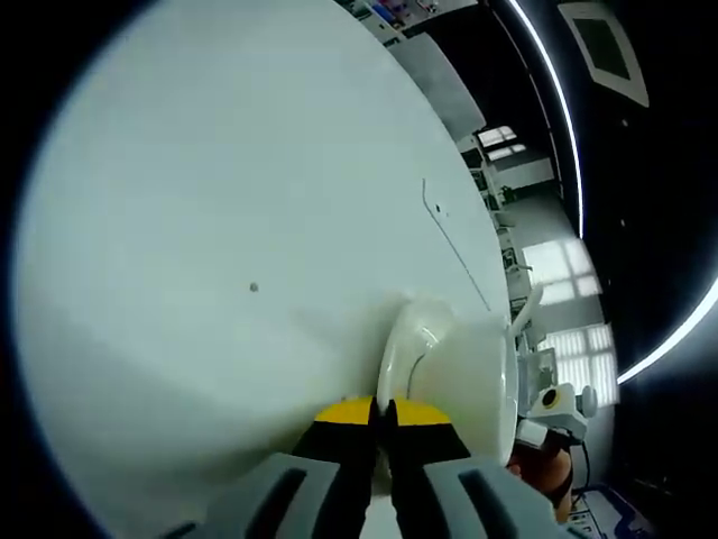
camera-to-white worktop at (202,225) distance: 6.9 cm
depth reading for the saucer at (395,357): 12.6 cm
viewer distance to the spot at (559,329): 374.5 cm
